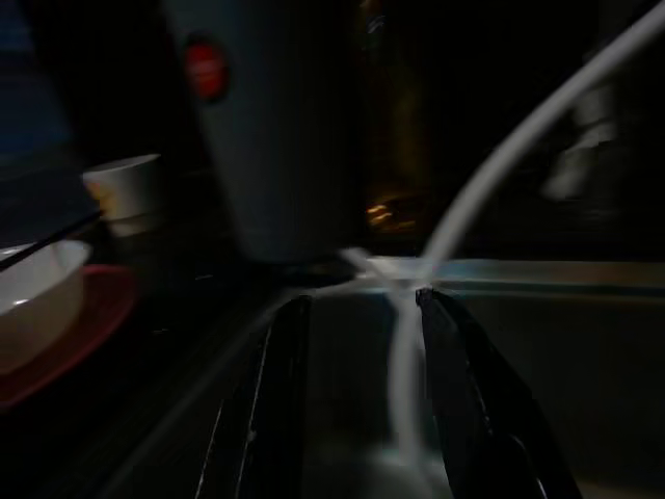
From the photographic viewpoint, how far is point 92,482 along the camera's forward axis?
0.691 ft

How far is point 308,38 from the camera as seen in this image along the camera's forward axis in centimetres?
29.6

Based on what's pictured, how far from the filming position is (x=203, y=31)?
29.3 cm

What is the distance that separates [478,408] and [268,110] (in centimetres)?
27.6

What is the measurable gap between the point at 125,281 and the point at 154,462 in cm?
13.6

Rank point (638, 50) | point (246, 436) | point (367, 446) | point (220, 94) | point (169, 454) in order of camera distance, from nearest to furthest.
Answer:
point (246, 436) < point (638, 50) < point (169, 454) < point (220, 94) < point (367, 446)

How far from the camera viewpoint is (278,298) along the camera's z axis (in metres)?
0.358

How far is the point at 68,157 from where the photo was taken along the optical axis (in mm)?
508

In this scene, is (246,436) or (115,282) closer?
(246,436)

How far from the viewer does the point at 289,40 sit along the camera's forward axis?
11.45 inches

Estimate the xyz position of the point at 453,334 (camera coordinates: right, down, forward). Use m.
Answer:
(0.025, 0.019, 0.085)

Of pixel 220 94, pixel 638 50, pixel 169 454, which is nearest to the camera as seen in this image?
pixel 638 50

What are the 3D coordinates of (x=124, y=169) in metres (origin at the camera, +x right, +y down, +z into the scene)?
(-0.240, -0.080, 0.477)

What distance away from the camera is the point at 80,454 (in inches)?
8.41

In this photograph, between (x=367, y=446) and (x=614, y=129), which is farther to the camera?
(x=367, y=446)

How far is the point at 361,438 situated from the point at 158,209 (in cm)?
34.7

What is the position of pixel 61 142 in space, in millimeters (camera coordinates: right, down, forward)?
(-330, -118, 505)

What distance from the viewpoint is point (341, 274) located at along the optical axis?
35.8 centimetres

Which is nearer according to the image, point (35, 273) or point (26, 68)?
point (35, 273)

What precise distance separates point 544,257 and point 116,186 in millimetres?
447

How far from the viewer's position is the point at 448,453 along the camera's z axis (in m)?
0.077

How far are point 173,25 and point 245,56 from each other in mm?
66

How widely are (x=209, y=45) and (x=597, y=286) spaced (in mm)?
319
